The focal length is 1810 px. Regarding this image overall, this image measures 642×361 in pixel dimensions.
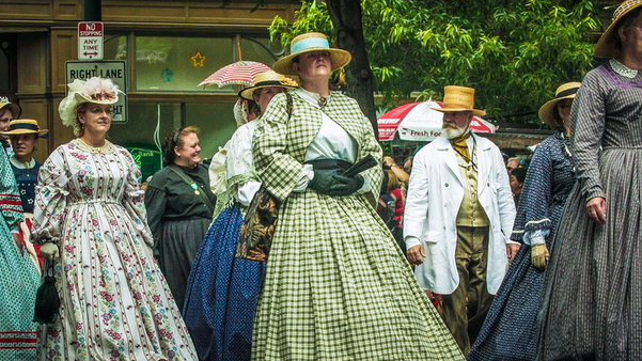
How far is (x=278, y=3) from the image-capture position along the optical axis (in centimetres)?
2963

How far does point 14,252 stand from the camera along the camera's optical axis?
11.5 metres

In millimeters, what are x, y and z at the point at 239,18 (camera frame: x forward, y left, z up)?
(29799, 1341, 2672)

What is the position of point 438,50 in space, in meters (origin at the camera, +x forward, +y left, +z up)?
(25.02, -1.63, 1.80)

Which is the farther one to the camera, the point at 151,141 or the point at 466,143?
the point at 151,141

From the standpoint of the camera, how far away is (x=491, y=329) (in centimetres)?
1032

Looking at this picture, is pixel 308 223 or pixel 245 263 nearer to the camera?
pixel 308 223

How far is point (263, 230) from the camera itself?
29.4 ft

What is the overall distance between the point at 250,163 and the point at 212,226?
474mm

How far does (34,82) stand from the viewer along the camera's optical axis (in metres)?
29.1

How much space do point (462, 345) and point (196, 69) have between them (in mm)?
18176

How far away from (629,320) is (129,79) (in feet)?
73.4

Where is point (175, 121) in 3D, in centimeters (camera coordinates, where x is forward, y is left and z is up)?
(2983, 240, 98)

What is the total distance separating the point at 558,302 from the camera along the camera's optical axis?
8001 mm

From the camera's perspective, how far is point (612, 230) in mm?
7900

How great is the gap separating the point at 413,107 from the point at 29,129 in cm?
1072

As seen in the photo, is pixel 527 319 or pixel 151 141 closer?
pixel 527 319

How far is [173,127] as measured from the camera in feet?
97.5

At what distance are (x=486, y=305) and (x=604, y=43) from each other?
4304mm

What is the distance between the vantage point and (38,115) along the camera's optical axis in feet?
94.8

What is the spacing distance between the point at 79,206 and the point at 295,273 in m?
2.19

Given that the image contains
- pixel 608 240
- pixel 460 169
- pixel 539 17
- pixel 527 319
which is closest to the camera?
pixel 608 240

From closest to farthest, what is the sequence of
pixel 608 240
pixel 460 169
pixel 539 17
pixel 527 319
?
pixel 608 240
pixel 527 319
pixel 460 169
pixel 539 17
